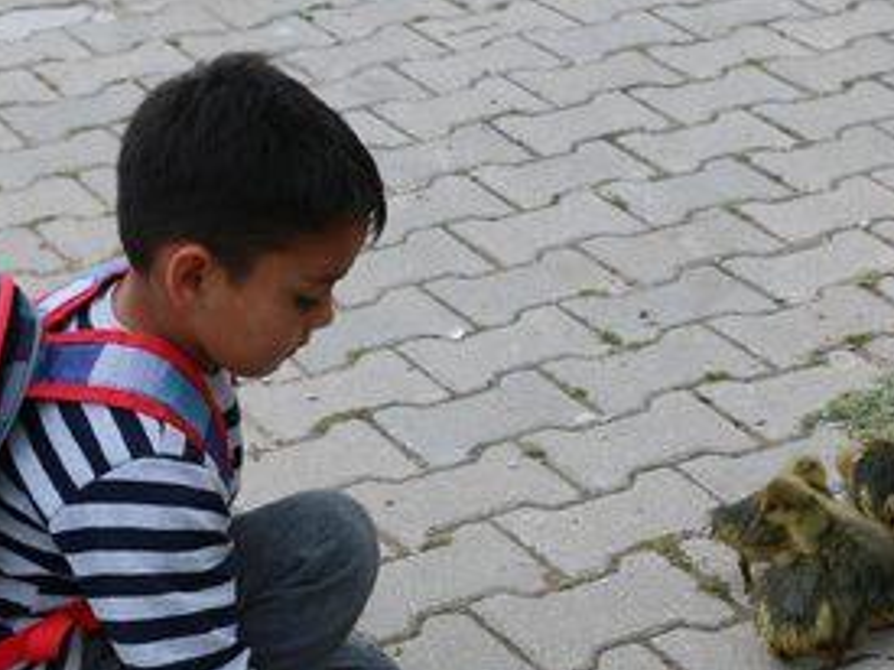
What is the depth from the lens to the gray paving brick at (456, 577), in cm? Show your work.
Edges: (369, 624), (542, 568)
True span parallel to the image plane: about 34.6 cm
Span in the image = sqrt((542 - 369)^2 + (624 - 568)^2) = 182 px
Focal length: about 2420 px
Distance = focal length * true span / span in the image = 2420 * 34.6 / 182 = 460.1 cm
